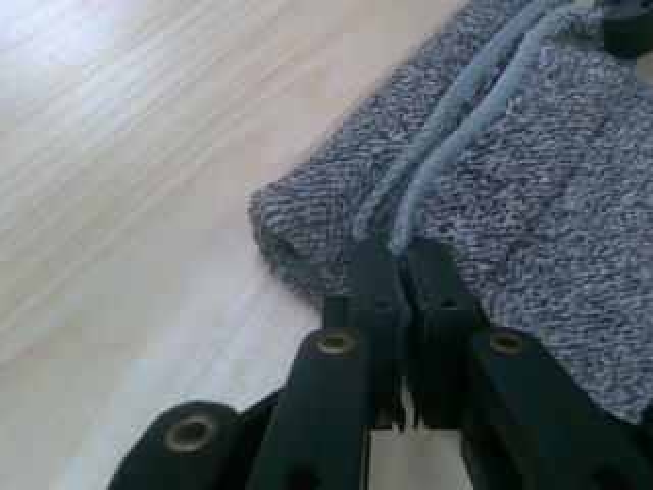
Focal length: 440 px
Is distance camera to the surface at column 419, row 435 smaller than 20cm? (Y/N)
Y
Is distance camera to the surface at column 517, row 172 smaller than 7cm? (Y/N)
N
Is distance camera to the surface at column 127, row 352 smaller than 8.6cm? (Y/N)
N
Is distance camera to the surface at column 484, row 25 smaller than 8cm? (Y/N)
N
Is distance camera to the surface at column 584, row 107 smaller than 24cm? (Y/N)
Y
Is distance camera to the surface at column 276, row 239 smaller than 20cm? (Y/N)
Y
